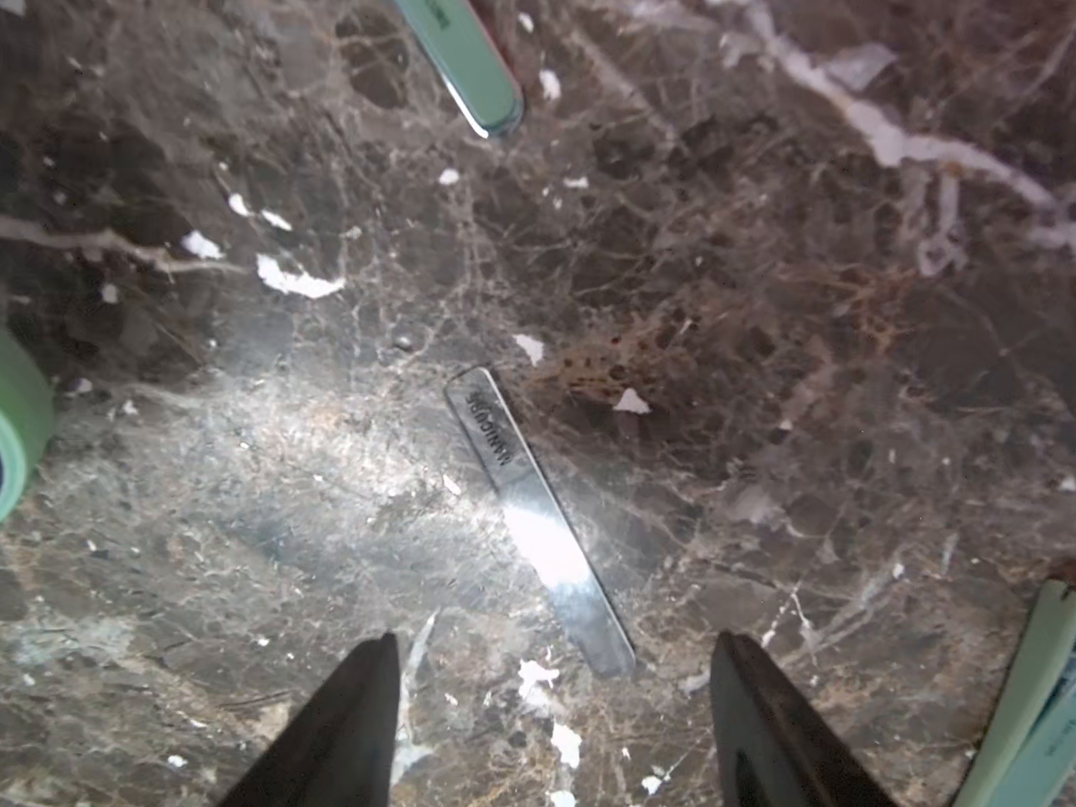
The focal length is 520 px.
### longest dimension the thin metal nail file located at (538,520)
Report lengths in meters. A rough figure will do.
0.09 meters, roughly.

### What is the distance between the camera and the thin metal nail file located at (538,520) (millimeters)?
It's about 137 millimeters away.

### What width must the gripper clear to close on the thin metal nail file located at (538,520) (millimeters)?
Looks like 16 millimeters.

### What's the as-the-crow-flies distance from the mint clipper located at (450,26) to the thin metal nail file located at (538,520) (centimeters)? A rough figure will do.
About 11 centimeters.

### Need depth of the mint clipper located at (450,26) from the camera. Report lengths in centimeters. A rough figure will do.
11 centimeters.

